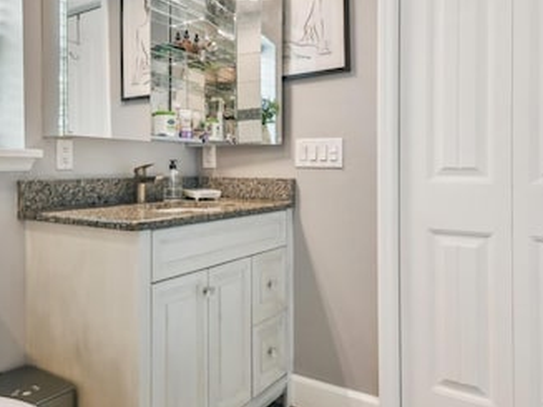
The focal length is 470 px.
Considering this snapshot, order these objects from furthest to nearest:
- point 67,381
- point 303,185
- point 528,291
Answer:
point 303,185
point 528,291
point 67,381

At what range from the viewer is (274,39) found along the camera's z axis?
2108 millimetres

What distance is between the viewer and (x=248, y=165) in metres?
2.26

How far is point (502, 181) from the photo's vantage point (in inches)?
69.9

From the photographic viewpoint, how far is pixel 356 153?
199 cm

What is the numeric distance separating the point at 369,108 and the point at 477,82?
0.40 metres

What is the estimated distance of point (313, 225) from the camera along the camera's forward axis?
6.93 feet

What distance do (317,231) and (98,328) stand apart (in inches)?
40.5

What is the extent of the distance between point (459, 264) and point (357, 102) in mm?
749

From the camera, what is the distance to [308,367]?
2.17m

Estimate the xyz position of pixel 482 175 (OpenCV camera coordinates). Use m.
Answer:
(0.78, -0.11, 1.81)

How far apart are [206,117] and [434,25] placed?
1.06m

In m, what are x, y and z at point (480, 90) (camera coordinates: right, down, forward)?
(0.77, -0.43, 1.78)

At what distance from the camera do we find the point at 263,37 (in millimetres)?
2140

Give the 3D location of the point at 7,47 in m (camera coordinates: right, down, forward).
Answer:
(-0.93, -0.55, 1.55)

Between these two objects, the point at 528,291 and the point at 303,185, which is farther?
the point at 303,185

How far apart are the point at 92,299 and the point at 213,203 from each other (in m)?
0.76

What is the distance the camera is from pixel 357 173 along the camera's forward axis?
6.52 feet

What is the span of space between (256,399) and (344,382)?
402mm

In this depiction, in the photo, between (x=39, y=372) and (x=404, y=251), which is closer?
(x=39, y=372)

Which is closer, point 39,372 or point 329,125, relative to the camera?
point 39,372

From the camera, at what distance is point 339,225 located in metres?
2.05

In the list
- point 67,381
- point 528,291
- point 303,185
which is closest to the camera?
point 67,381
